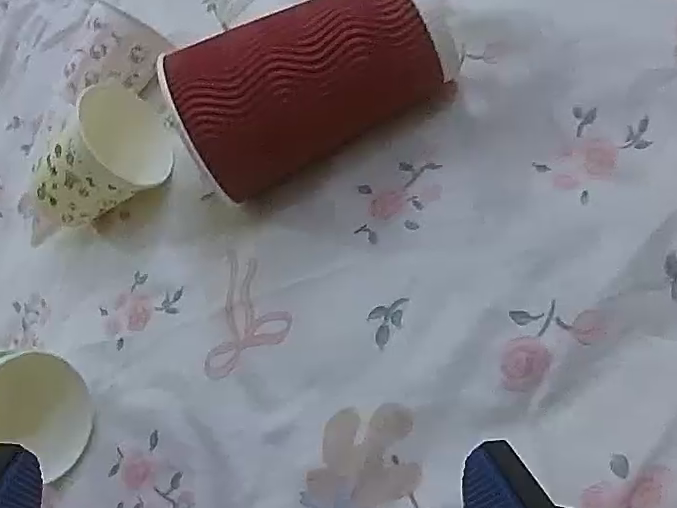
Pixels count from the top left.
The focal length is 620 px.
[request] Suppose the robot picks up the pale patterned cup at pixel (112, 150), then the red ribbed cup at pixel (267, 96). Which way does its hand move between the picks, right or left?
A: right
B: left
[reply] A
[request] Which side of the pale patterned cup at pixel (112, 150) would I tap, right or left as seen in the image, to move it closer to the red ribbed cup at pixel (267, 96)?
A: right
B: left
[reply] B
